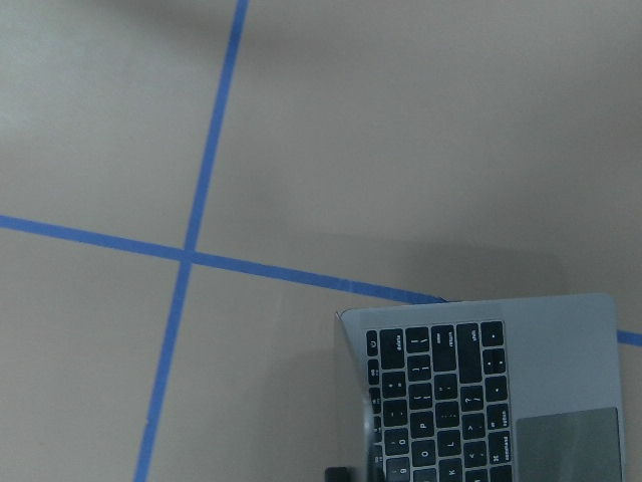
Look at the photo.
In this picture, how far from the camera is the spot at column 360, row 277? about 15.0 inches
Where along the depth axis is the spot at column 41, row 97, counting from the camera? about 15.7 inches
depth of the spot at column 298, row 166 about 15.4 inches
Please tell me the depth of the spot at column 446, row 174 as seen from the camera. about 15.5 inches
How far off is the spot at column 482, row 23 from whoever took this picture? about 16.4 inches
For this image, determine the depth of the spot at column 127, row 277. about 14.8 inches
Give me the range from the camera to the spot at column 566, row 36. about 16.5 inches
